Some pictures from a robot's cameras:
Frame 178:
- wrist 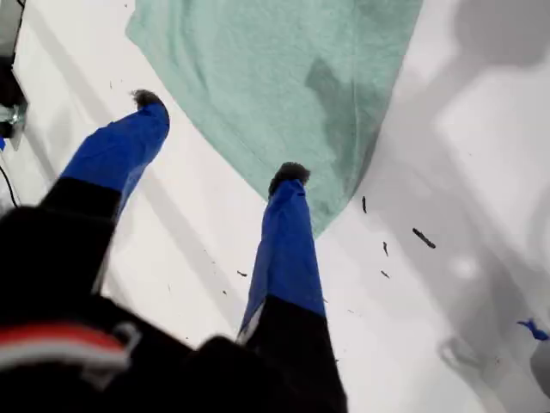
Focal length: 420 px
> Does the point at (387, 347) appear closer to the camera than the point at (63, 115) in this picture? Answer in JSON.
{"result": true}
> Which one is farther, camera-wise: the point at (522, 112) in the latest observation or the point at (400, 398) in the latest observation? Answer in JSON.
{"result": "point at (400, 398) in the latest observation"}
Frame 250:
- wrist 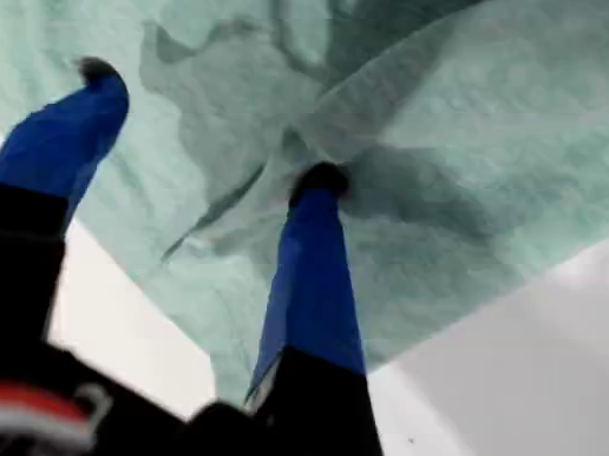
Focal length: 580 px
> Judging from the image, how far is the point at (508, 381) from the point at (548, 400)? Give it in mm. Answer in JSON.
{"result_mm": 11}
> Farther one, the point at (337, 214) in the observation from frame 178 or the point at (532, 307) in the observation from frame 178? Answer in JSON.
{"result": "point at (337, 214) in the observation from frame 178"}
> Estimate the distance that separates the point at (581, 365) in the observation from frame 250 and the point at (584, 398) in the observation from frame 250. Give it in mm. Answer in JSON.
{"result_mm": 10}
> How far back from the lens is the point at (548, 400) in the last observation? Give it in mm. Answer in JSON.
{"result_mm": 157}
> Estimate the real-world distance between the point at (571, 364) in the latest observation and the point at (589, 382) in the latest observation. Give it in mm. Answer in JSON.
{"result_mm": 6}
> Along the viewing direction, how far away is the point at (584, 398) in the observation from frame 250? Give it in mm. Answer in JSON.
{"result_mm": 151}
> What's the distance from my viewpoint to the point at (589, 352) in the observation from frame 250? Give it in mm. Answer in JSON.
{"result_mm": 145}
